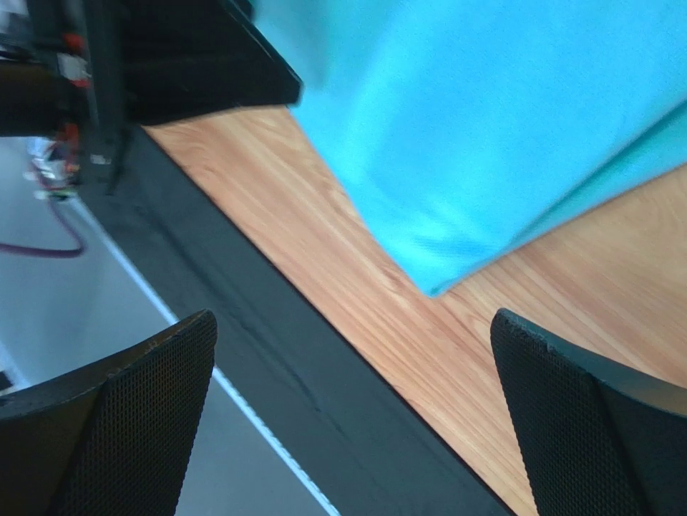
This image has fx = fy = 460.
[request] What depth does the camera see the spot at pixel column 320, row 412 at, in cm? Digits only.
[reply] 33.2
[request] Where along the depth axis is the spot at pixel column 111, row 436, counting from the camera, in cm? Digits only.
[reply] 8.5
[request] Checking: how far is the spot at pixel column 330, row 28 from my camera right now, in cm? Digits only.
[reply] 24.7
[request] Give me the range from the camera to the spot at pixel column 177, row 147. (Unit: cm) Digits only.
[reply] 36.0
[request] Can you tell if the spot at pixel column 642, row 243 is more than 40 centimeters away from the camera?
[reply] No
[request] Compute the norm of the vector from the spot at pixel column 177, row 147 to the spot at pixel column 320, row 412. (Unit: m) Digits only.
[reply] 0.228
